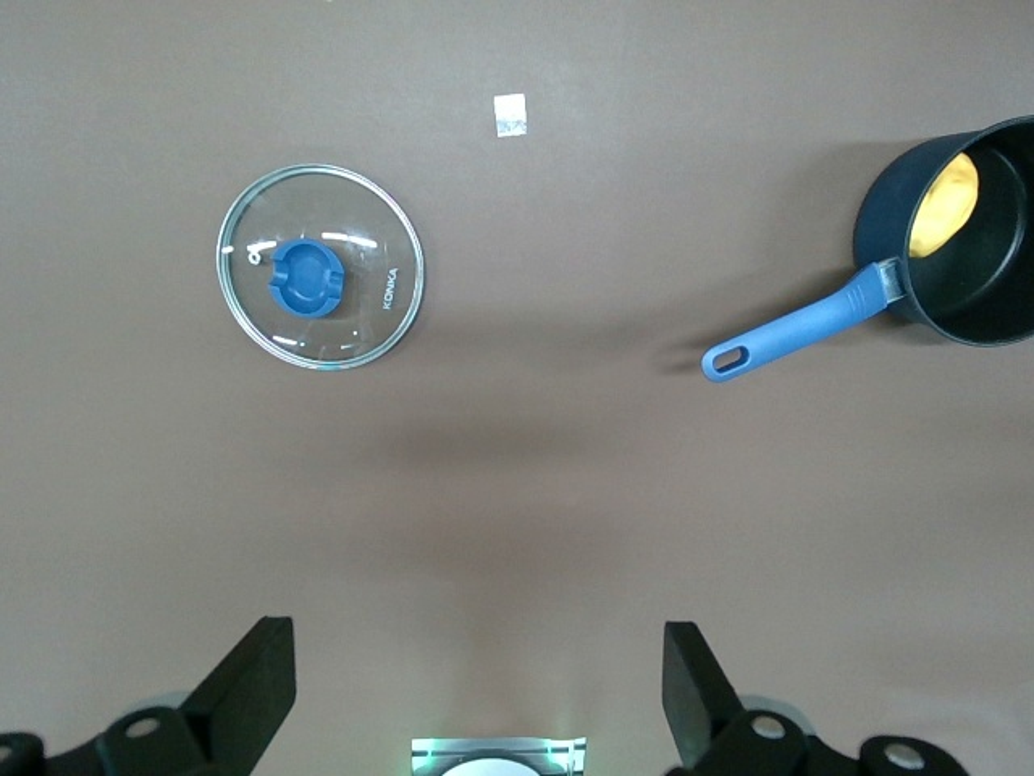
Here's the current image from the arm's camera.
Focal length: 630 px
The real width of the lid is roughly 17.1 cm.
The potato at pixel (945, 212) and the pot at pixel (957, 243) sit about 5.7 cm from each other.
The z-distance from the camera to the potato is 50.0 cm.
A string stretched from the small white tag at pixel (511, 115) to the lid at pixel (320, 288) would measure 20.7 cm.
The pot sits 54.1 cm from the camera.
